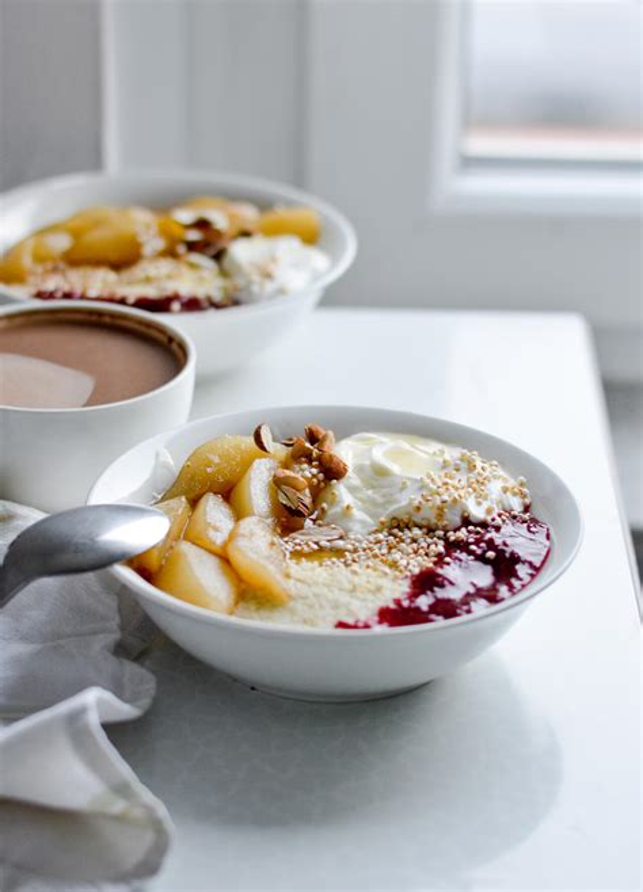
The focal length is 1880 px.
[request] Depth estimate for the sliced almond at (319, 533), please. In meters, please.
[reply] The depth is 0.669 meters.
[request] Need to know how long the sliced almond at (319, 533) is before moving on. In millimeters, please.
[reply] 20 millimeters or so.
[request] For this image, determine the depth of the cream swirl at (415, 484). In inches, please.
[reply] Looks like 27.1 inches.
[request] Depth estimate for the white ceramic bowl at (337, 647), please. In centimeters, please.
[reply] It's 60.0 centimeters away.
